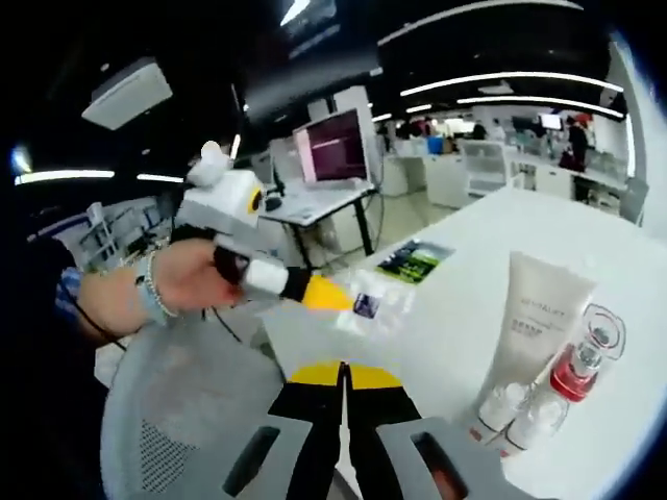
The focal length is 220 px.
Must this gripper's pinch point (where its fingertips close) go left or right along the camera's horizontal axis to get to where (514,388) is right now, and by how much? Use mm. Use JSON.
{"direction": "right", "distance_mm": 94}

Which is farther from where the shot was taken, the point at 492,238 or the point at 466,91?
the point at 466,91

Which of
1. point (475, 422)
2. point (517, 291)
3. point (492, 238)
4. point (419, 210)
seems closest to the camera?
point (517, 291)

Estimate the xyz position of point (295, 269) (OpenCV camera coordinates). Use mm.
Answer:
(-43, 7, 180)

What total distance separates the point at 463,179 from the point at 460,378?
2.707 metres

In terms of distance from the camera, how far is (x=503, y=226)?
510mm

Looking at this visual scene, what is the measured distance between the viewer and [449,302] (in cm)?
33.4

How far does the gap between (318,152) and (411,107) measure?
4930 millimetres

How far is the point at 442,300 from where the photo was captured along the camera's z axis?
13.49 inches

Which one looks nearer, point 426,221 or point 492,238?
point 492,238

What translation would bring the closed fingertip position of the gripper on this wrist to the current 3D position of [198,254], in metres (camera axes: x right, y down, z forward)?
(-0.141, -0.060, 0.033)

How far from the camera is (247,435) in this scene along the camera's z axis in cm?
4.4

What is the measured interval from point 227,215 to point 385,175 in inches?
141.21

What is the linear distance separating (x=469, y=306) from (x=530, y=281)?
24.4 centimetres

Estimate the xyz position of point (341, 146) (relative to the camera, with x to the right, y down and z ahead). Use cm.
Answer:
(-1.8, -34.7, 60.9)

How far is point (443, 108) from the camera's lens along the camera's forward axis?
4051mm

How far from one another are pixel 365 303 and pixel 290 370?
180 mm

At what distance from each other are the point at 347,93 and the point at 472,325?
471.1 centimetres

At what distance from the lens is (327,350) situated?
311mm

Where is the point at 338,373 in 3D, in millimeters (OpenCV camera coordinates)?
(-4, 52, 92)

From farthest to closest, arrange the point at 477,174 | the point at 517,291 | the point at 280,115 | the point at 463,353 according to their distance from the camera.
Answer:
the point at 477,174 > the point at 280,115 > the point at 463,353 > the point at 517,291

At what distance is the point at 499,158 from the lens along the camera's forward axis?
4.551 feet

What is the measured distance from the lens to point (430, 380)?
22.6 centimetres

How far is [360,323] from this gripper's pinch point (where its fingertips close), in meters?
0.078

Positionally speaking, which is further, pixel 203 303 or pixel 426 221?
pixel 426 221

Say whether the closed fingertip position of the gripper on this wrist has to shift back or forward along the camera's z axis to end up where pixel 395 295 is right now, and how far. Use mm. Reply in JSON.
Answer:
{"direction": "forward", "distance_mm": 79}

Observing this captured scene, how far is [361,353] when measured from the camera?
0.965 feet
